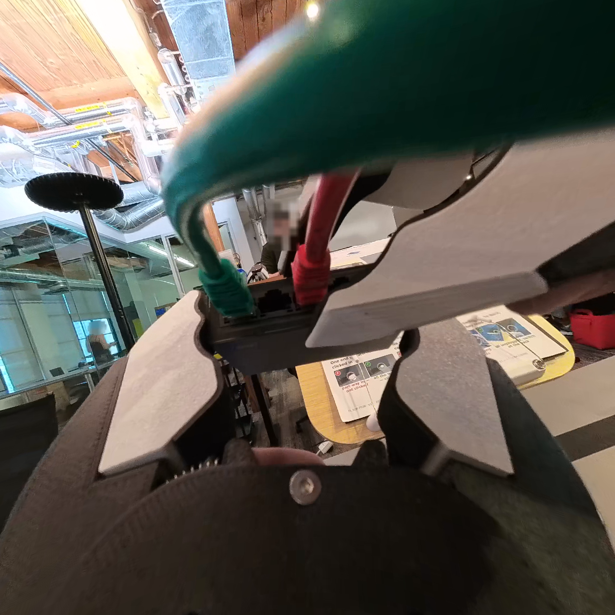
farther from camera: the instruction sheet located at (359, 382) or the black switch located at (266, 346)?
The instruction sheet.

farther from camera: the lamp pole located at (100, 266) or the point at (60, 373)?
The point at (60, 373).

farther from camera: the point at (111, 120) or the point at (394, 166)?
The point at (111, 120).

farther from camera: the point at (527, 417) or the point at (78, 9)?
The point at (78, 9).

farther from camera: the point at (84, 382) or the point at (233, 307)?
The point at (84, 382).

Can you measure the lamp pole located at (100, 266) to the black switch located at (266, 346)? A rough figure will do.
174cm.

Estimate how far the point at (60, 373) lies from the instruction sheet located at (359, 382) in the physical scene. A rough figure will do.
642cm.

